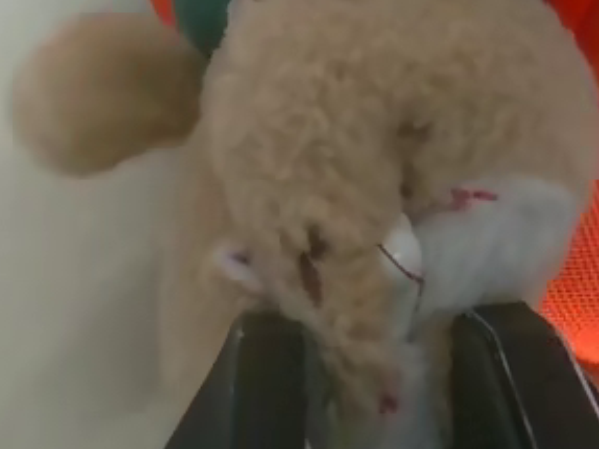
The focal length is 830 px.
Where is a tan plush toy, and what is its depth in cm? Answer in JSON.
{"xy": [389, 126], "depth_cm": 8.1}
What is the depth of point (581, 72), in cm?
9.0
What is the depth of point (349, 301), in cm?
7.9
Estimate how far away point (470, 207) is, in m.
0.081
